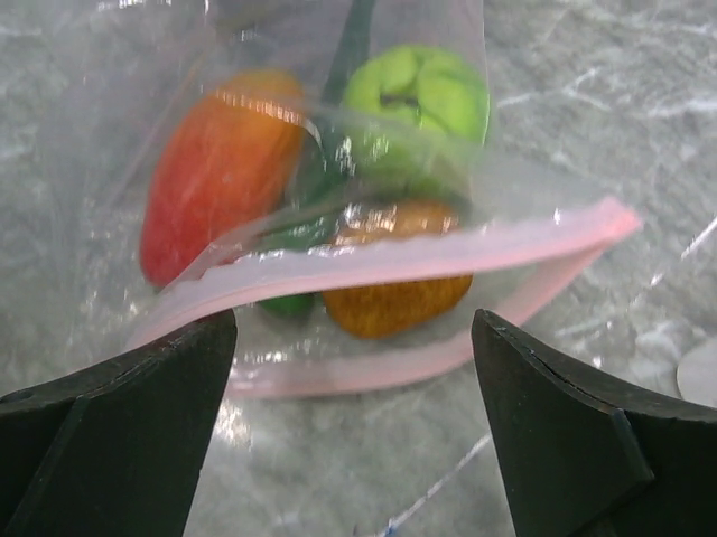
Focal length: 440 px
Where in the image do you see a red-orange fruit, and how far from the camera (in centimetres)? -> (217, 168), 18.0 cm
